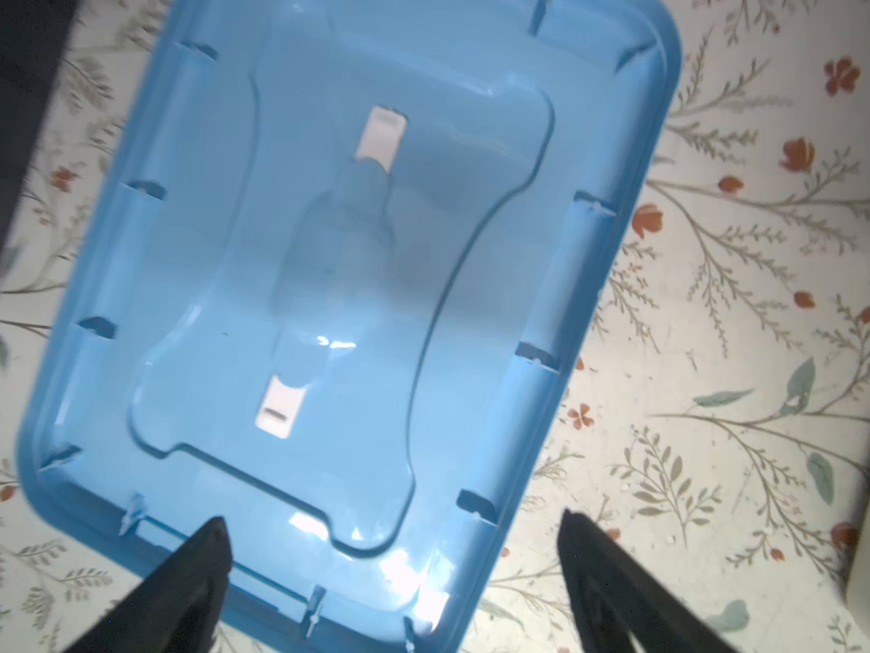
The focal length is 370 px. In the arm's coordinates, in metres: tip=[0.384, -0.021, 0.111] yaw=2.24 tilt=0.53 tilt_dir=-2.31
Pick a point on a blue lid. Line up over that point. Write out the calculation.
Blue lid: pixel (371, 193)
Where the gripper would land: (407, 445)
Offset right in the image ≈ -0.019 m
Offset up in the image ≈ 0.120 m
Image right, in the arm's axes = (cos(yaw), sin(yaw)) = (cos(2.24), sin(2.24)) = (-0.620, 0.784)
Image up, in the arm's axes = (-sin(yaw), cos(yaw)) = (-0.784, -0.620)
Move = offset right * image right + offset up * image up = -0.019 * (-0.620, 0.784) + 0.120 * (-0.784, -0.620) = (-0.082, -0.089) m
New position = tip + move = (0.384, -0.021) + (-0.082, -0.089) = (0.302, -0.110) m
Distance to move = sqrt((-0.082)^2 + (-0.089)^2) = 0.121 m
Lined up before the move (within 0.02 m)? 0.121 >= 0.02, so no
